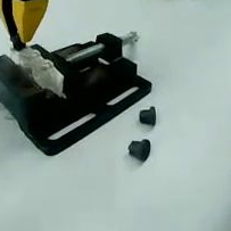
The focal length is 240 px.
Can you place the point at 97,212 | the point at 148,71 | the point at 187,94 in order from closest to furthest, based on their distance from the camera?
the point at 97,212
the point at 187,94
the point at 148,71

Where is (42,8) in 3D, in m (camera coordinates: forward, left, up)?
(0.183, 0.062, 0.089)

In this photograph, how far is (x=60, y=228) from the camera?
0.151 meters

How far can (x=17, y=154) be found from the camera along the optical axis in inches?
7.53

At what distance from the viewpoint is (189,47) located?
391 millimetres

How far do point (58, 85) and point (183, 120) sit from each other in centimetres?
13.3

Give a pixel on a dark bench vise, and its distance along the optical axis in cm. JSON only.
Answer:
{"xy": [75, 92], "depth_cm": 22.3}

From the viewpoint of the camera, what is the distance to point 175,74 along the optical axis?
31.6 centimetres

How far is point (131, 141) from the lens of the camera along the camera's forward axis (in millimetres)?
220

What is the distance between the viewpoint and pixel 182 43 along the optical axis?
15.63 inches

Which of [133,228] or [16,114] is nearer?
[133,228]

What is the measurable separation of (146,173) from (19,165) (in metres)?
0.102

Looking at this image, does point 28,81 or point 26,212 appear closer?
point 26,212

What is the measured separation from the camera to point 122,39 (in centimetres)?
29.4

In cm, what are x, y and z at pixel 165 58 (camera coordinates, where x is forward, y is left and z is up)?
(34.8, -7.5, 8.3)

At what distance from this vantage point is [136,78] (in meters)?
0.285

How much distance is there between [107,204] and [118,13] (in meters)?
0.426

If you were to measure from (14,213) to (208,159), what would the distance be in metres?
0.167
